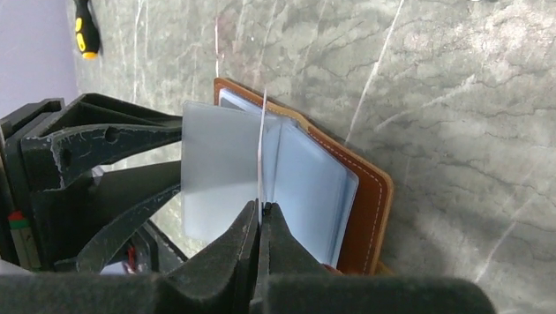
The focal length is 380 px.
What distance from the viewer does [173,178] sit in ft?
0.765

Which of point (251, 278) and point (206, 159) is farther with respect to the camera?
point (206, 159)

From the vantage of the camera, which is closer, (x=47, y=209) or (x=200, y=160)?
(x=47, y=209)

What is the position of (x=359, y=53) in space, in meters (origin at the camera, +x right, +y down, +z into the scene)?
(0.035, -0.045, 0.166)

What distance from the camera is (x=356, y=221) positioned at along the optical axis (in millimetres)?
164

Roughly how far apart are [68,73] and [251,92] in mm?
581

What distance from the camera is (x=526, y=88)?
117 mm

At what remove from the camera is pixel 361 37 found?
164mm

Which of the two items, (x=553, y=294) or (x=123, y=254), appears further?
(x=123, y=254)

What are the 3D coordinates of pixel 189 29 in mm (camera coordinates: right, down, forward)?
(-67, -96, 289)

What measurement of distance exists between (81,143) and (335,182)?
11.1cm

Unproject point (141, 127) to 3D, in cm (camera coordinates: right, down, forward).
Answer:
(-7.2, -1.6, 20.2)

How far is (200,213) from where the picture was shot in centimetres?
21.0

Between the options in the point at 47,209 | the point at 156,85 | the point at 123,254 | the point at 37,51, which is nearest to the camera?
the point at 47,209

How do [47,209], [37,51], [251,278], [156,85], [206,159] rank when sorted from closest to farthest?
1. [251,278]
2. [47,209]
3. [206,159]
4. [156,85]
5. [37,51]

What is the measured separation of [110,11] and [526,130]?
0.447 m

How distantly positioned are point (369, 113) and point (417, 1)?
0.156 ft

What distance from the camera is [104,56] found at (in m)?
0.489

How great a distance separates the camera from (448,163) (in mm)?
141

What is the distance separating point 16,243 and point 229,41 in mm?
163

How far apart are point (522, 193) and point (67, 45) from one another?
733mm

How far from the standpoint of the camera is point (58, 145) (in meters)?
0.151

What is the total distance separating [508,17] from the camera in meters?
0.118
